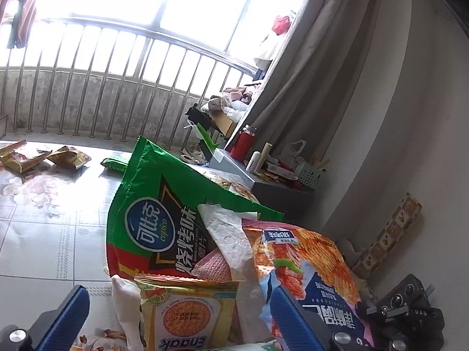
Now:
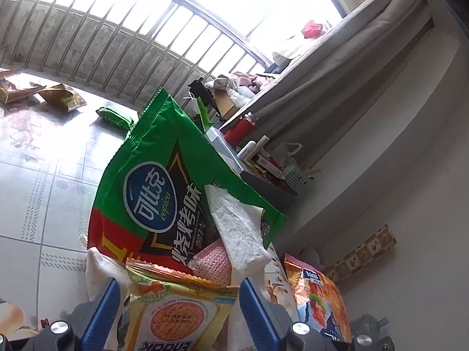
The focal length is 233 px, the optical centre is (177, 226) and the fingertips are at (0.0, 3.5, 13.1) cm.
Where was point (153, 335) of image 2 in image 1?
[168, 332]
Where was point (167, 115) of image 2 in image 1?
[149, 157]
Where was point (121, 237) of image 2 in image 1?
[132, 260]
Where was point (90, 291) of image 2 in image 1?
[116, 309]
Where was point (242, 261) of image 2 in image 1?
[239, 261]
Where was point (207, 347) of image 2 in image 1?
[222, 340]
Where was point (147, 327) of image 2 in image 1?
[161, 326]
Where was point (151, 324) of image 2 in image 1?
[164, 323]
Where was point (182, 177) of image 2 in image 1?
[174, 203]
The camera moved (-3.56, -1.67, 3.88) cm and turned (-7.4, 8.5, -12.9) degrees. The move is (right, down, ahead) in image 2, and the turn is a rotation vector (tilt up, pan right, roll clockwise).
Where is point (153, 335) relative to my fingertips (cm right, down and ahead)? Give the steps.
Match in image 1: (168, 332)
Lens distortion: large, but it has little effect on this depth
Without the rotation = (168, 332) rotated by (7.4, -8.5, 12.9) degrees = (115, 291)
Disparity in y = 291 − 335 = -44 px
Pixels from centre = 291 − 226 = 65 px
Depth = (focal length × move down − pixels from centre × move ahead) / disparity = (233 × (-1.67) − 65 × 3.88) / (-44) = (-389.11 − 252.2) / (-44) = -641.31 / (-44) = 14.6 cm
Right of the camera ≈ -1.6 cm
Down from the camera ≈ 7.4 cm
From the fingertips = (right, down, depth) − fingertips = (-1.6, 7.4, 14.6) − (0.0, 3.5, 13.1) = (-1.6, 3.9, 1.5) cm
Between the fingers? no
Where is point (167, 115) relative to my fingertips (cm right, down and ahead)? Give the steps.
Match in image 1: (149, 157)
Lens distortion: small
Without the rotation = (149, 157) rotated by (7.4, -8.5, 12.9) degrees = (132, 112)
Disparity in x = 132 − 167 = -35 px
Pixels from centre = 132 − 177 = -45 px
Depth = (focal length × move right − pixels from centre × move ahead) / disparity = (233 × (-3.56) − (-45) × 3.88) / (-35) = (-829.48 − (-174.6)) / (-35) = -654.88 / (-35) = 18.7 cm
Right of the camera ≈ -0.8 cm
Down from the camera ≈ -9.7 cm
From the fingertips = (right, down, depth) − fingertips = (-0.8, -9.7, 18.7) − (0.0, 3.5, 13.1) = (-0.8, -13.2, 5.6) cm
Between the fingers? no
